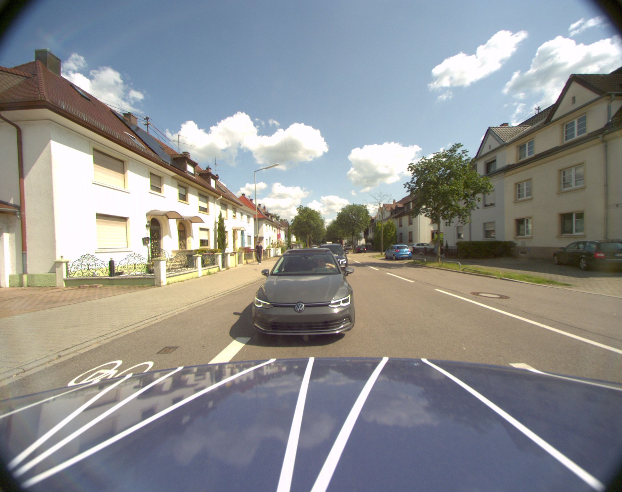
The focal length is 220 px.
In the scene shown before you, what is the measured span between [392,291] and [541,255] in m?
16.4

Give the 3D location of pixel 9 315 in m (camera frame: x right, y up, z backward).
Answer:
(-7.17, -1.59, -5.18)

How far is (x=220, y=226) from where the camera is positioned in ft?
65.8

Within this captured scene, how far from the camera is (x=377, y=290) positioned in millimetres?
7846

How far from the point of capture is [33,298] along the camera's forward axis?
682 centimetres

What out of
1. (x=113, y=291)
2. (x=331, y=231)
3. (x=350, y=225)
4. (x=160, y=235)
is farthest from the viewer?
(x=331, y=231)

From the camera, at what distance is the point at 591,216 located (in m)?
13.1

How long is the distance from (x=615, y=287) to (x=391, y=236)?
29.7m

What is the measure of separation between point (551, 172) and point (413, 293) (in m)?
17.2

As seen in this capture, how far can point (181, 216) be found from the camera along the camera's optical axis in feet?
49.9

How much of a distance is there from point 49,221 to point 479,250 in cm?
2581

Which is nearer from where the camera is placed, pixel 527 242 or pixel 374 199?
pixel 527 242

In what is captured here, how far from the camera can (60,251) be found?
8097mm

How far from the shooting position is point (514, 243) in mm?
18155

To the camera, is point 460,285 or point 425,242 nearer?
point 460,285

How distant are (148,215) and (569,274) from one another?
21542mm

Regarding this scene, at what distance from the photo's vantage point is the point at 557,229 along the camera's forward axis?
15.0m

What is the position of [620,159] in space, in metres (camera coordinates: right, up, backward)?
(16.62, 4.80, -11.79)

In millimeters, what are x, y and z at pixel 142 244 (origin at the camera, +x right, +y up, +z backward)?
(-9138, 226, -11758)

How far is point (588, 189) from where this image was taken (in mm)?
13231

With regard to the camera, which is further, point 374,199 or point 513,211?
point 374,199

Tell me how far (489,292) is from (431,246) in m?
25.0

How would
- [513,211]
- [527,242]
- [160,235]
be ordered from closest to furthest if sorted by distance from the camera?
[160,235] < [527,242] < [513,211]
